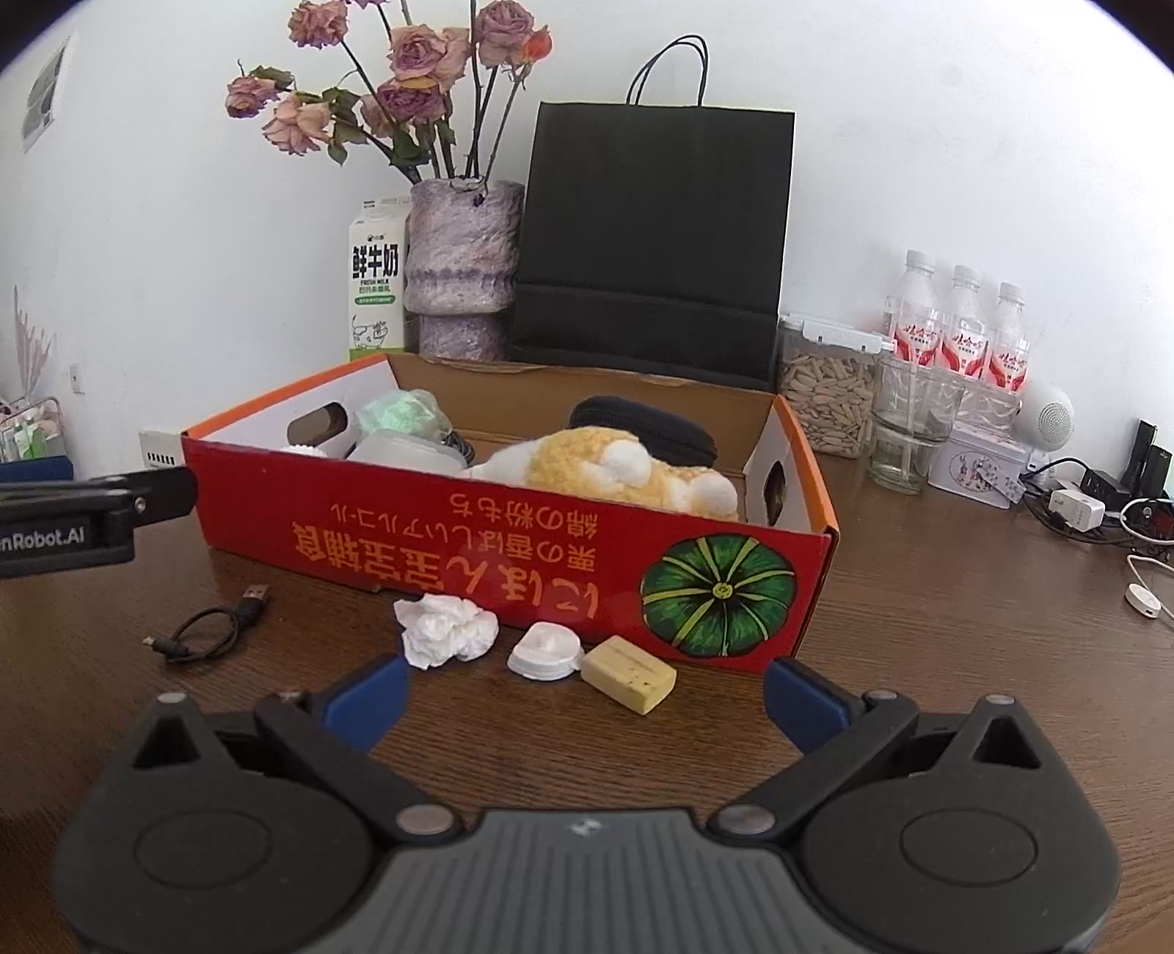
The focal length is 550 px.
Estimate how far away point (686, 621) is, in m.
0.206
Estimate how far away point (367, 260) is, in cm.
52.0
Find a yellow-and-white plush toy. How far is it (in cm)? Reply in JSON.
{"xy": [617, 463], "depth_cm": 20.3}
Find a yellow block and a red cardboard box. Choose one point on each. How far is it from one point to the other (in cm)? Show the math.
Yellow block: pixel (629, 674), depth: about 19.4 cm
Red cardboard box: pixel (478, 544), depth: about 21.0 cm
Difference across the image: about 7.5 cm
Depth difference = 21.0 - 19.4 = 1.6 cm
Distance = sqrt(difference across the image^2 + depth difference^2) = sqrt(7.5^2 + 1.6^2) = 7.7 cm
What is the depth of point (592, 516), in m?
0.193
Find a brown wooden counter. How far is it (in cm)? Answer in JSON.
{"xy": [954, 624], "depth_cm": 24.9}
